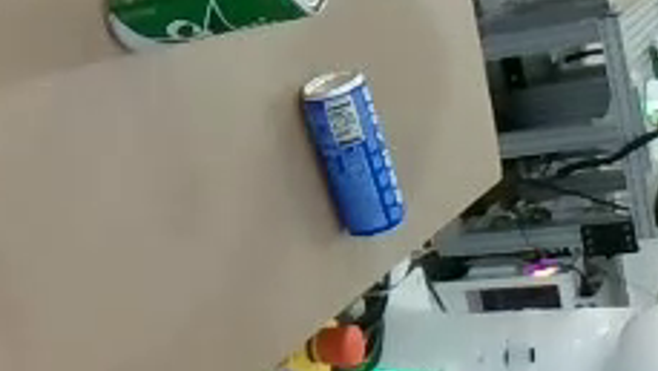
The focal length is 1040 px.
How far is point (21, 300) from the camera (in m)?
0.559
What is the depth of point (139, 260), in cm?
65.0
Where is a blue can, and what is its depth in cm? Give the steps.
Pixel: (334, 102)
Edges: (327, 73), (378, 232)
Size in pixels = √((378 - 327)² + (232 - 73)²) = 167 px
Physical size ≈ 13.7 cm
Depth = focal length × physical size / size in pixels = 1040 × 13.7 / 167 = 85.3 cm
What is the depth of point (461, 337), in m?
1.101
